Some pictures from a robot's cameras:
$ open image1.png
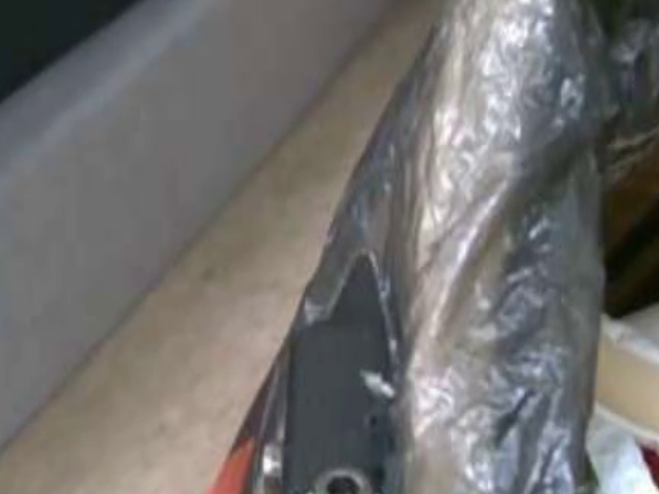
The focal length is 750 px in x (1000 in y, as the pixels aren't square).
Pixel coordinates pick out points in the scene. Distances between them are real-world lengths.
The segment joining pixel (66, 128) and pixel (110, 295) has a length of 5.5 in.
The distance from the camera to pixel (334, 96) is 30.8 in.
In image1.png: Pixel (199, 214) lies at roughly 27.0 in from the camera.
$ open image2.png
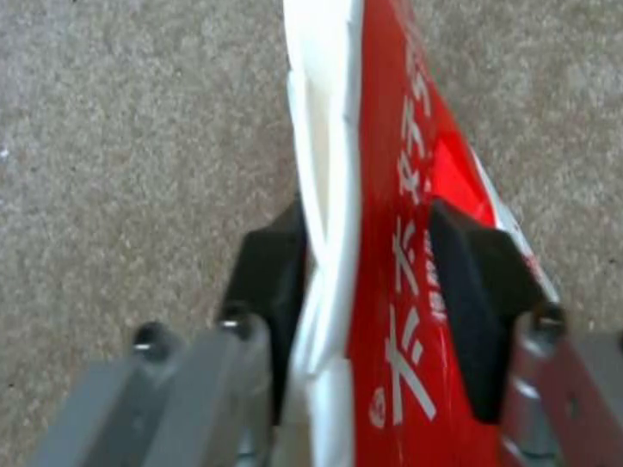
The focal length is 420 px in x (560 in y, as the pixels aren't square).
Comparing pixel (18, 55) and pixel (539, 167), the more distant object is pixel (18, 55).
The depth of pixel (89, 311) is 6.3 in.
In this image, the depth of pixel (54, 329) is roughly 6.3 in.
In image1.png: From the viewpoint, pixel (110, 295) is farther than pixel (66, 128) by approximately 4.1 in.
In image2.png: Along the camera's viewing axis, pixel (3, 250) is 6.9 in out.
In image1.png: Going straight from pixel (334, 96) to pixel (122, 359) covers 12.0 in.
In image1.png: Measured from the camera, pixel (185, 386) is 24.0 in away.
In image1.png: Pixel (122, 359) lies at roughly 24.6 in from the camera.
